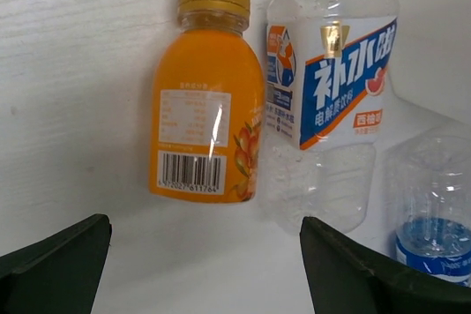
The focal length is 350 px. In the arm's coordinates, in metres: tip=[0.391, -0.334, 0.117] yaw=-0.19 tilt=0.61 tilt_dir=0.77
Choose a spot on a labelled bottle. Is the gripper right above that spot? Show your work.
Labelled bottle: at (331, 17)
Spot straight below the gripper: (183, 195)
Gap right in the image ≈ 0.083 m
Gap up in the image ≈ 0.084 m
Image right, in the arm's axes = (cos(yaw), sin(yaw)) = (cos(-0.19), sin(-0.19)) = (0.982, -0.189)
Image up, in the arm's axes = (-sin(yaw), cos(yaw)) = (0.189, 0.982)
Move = gap right × image right + gap up × image up = 0.083 × (0.982, -0.189) + 0.084 × (0.189, 0.982) = (0.097, 0.067) m
New position = tip + move = (0.391, -0.334) + (0.097, 0.067) = (0.488, -0.267) m
Distance to move = √(0.097² + 0.067²) = 0.118 m
Lined up (within 0.02 m)? 0.118 ≥ 0.02, so no
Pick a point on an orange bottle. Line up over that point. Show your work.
Orange bottle: at (209, 96)
Spot straight below the gripper: (183, 195)
Gap right in the image ≈ 0.016 m
Gap up in the image ≈ 0.047 m
Image right, in the arm's axes = (cos(yaw), sin(yaw)) = (cos(-0.19), sin(-0.19)) = (0.982, -0.189)
Image up, in the arm's axes = (-sin(yaw), cos(yaw)) = (0.189, 0.982)
Move = gap right × image right + gap up × image up = 0.016 × (0.982, -0.189) + 0.047 × (0.189, 0.982) = (0.025, 0.043) m
New position = tip + move = (0.391, -0.334) + (0.025, 0.043) = (0.416, -0.291) m
Distance to move = √(0.025² + 0.043²) = 0.050 m
Lined up before the move (within 0.02 m)? 0.050 ≥ 0.02, so no
